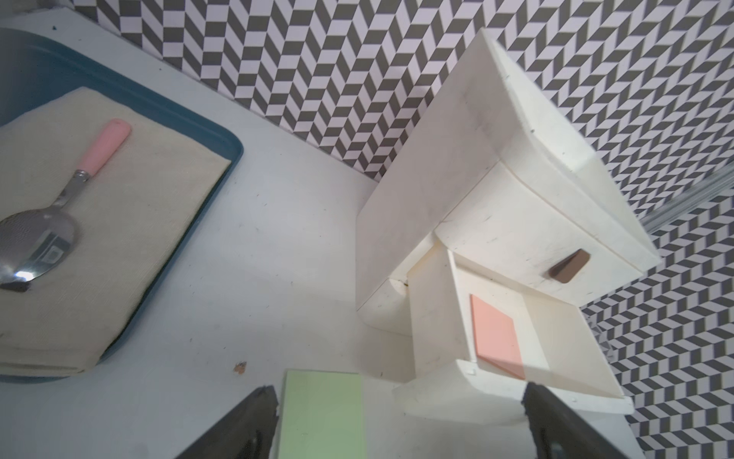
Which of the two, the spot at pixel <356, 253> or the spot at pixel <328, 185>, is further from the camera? Given the spot at pixel <356, 253> and the spot at pixel <328, 185>, the farther one from the lens is the spot at pixel <328, 185>.
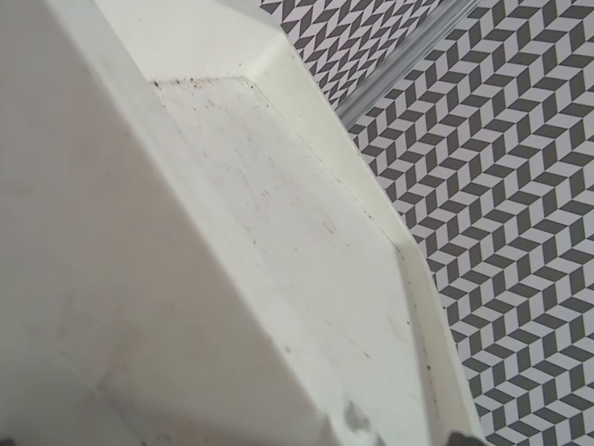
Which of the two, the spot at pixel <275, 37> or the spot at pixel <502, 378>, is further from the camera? Given the spot at pixel <275, 37> and the spot at pixel <502, 378>, the farther one from the lens is the spot at pixel <502, 378>.
